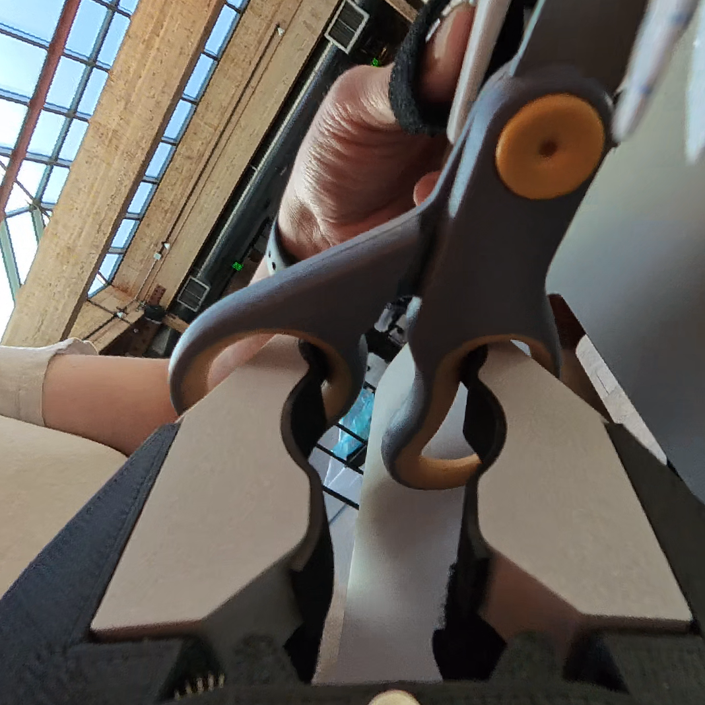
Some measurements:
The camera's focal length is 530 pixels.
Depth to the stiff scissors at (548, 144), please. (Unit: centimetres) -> I'd say 8.6 cm.
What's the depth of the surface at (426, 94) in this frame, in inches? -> Its depth is about 5.6 in.
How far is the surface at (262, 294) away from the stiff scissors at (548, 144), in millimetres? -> Approximately 61 mm.
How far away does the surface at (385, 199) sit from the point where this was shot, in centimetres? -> It's 19.8 cm away.
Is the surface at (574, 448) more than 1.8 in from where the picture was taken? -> Yes.
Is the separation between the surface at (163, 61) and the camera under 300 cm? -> No.
